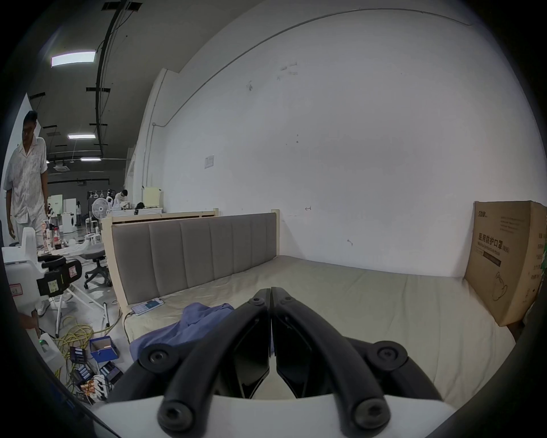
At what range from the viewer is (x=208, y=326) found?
1.352 feet

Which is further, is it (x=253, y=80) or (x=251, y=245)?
(x=253, y=80)

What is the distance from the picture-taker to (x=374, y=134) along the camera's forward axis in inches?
33.86

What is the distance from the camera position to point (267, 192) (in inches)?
56.14

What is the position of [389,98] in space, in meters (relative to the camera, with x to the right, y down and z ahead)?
(0.822, -0.857, 0.729)

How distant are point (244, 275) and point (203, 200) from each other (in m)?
1.530

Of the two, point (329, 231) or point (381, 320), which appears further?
point (329, 231)

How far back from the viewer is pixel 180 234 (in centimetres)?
68.9

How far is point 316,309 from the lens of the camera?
1.886ft

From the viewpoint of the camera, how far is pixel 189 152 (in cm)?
234.5

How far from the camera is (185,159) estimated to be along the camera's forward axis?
7.955 feet

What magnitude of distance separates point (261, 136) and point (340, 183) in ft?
2.871

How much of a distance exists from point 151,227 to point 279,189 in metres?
1.010

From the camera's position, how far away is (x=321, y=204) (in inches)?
45.07

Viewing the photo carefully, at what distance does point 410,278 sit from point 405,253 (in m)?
0.169

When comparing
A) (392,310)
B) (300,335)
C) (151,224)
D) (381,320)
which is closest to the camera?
(300,335)

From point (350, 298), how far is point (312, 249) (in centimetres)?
59.9

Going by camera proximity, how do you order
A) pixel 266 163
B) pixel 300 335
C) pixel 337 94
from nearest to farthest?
pixel 300 335, pixel 337 94, pixel 266 163

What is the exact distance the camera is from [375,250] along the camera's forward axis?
0.929 m

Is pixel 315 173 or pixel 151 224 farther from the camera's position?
pixel 315 173

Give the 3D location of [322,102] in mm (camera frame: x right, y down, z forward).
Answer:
(396, -939, 1043)

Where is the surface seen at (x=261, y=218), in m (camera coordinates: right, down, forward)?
(-0.086, -0.011, 1.167)

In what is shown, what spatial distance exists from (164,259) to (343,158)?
4.030 ft
